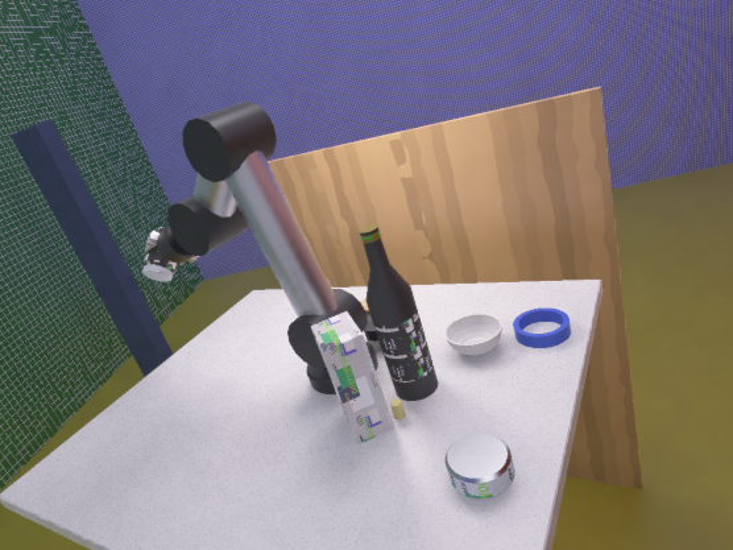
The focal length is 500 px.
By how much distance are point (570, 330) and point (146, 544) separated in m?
0.754

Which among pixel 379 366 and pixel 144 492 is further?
pixel 379 366

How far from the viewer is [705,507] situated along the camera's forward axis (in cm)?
138.7

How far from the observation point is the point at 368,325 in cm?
98.1

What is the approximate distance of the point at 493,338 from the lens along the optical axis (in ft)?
2.859

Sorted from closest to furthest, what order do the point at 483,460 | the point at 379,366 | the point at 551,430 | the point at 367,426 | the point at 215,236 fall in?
1. the point at 483,460
2. the point at 551,430
3. the point at 367,426
4. the point at 215,236
5. the point at 379,366

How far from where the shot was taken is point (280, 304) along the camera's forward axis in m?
1.375

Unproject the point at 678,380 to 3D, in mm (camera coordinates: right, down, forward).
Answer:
(1110, 376, 1822)

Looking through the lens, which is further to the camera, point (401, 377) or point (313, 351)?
point (313, 351)

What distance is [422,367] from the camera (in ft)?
2.696

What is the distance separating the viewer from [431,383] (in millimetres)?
842

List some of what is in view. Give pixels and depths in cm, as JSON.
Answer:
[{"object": "bowl", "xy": [473, 333], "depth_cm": 95.6}, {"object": "box", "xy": [353, 376], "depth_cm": 74.4}, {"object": "bottle", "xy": [397, 323], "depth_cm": 78.2}]

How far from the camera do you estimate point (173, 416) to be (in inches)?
39.84

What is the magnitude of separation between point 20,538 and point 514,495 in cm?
230.3

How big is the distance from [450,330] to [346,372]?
11.13 inches

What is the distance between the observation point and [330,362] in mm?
724

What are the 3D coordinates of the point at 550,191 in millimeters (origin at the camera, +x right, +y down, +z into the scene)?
(431, -195, 1189)

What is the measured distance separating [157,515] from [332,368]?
1.199ft
